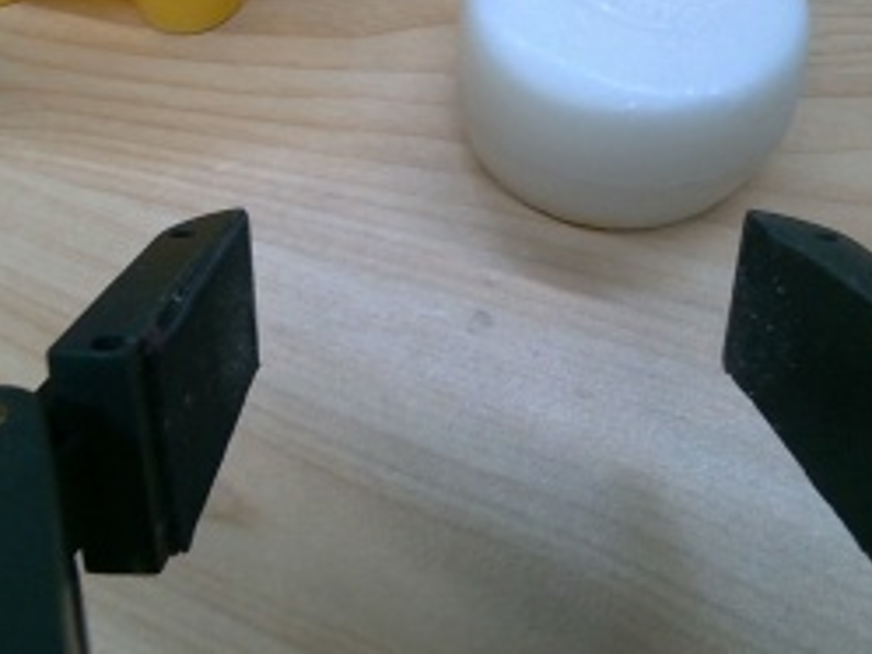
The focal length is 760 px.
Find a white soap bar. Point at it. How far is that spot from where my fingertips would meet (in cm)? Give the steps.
Where the fingertips would meet: at (489, 278), depth ≈ 11.2 cm
White soap bar: at (635, 15), depth ≈ 13.4 cm
Forward = object depth - fingertip depth = 13.4 - 11.2 = 2.2 cm
Right of the fingertips ≈ 2.8 cm
Down from the fingertips ≈ -4.5 cm
Total distance = sqrt(forward^2 + right^2 + down^2) = sqrt(2.2^2 + 2.8^2 + (-4.5)^2) = 5.7 cm
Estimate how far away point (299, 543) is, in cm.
12.3
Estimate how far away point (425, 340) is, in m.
0.142
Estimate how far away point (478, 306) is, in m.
0.145
